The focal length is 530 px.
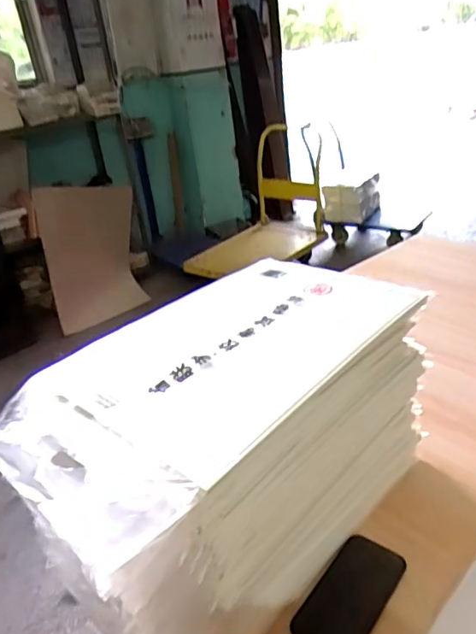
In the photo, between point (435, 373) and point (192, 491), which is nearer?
point (192, 491)

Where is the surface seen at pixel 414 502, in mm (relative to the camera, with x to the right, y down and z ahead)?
(240, 252, 704)

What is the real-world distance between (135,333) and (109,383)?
0.094m

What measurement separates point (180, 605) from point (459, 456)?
0.498 meters

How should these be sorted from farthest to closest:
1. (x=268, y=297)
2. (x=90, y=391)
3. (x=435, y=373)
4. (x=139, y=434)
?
(x=435, y=373)
(x=268, y=297)
(x=90, y=391)
(x=139, y=434)

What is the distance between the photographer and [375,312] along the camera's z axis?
23.97 inches

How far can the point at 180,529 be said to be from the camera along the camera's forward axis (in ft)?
1.388

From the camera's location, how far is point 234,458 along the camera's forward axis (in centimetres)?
43.4

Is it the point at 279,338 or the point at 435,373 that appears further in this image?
the point at 435,373

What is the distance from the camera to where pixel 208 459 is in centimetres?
43.7

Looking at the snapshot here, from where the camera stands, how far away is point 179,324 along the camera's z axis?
63.3cm

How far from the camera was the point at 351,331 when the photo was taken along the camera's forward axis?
0.579 metres

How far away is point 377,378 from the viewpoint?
63.3 cm

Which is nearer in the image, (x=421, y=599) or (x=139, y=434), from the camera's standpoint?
(x=139, y=434)

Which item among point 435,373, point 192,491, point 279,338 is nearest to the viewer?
point 192,491

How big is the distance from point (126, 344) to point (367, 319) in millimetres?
277

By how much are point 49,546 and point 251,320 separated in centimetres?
36.9

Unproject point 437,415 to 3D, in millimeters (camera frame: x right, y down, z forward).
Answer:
(327, 163, 853)

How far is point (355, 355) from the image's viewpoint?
55.0 centimetres

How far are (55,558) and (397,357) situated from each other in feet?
1.609

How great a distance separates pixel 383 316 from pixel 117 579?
0.380 meters

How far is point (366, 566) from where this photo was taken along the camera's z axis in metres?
0.638

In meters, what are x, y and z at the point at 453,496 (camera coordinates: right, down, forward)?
(0.295, 0.247, 0.708)
